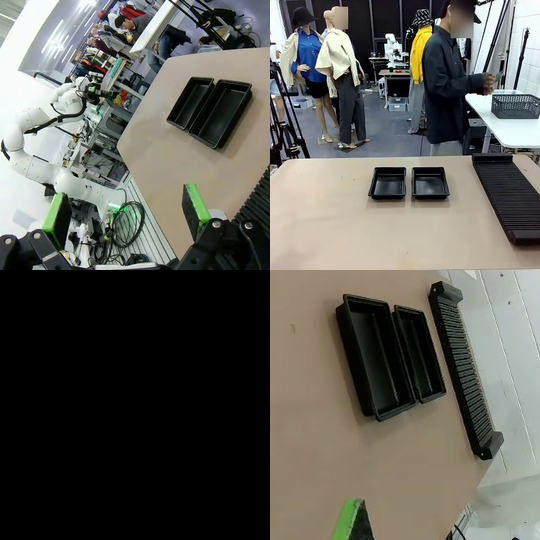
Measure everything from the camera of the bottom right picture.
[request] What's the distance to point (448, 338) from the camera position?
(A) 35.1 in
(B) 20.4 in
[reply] (A) 35.1 in
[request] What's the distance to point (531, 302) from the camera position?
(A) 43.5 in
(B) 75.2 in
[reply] (B) 75.2 in
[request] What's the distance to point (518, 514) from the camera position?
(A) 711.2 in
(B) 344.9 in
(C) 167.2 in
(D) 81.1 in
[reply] (D) 81.1 in
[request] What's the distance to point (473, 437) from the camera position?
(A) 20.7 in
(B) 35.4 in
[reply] (B) 35.4 in
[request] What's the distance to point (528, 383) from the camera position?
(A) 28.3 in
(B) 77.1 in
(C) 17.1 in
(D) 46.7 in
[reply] (B) 77.1 in
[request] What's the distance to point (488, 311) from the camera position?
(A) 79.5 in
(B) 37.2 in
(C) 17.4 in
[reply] (A) 79.5 in
